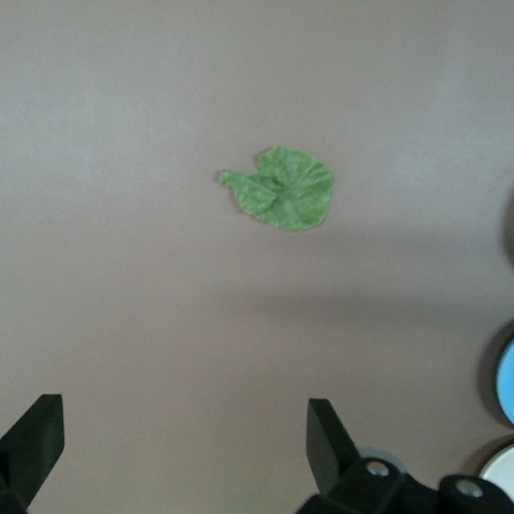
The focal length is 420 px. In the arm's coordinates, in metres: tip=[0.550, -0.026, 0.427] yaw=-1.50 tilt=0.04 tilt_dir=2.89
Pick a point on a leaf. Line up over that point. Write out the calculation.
Leaf: at (286, 190)
Spot straight below the gripper: (209, 267)
Error right in the picture ≈ 0.105 m
Error up in the picture ≈ 0.104 m
Picture right, in the arm's axes = (cos(yaw), sin(yaw)) = (cos(-1.50), sin(-1.50)) = (0.071, -0.997)
Picture up, in the arm's axes = (-sin(yaw), cos(yaw)) = (0.997, 0.071)
Move = error right × picture right + error up × picture up = 0.105 × (0.071, -0.997) + 0.104 × (0.997, 0.071) = (0.111, -0.097) m
Target = tip + move = (0.550, -0.026) + (0.111, -0.097) = (0.661, -0.123) m
Distance to move = √(0.111² + (-0.097)²) = 0.147 m
Lined up before moving (within 0.02 m)? 0.147 ≥ 0.02, so no
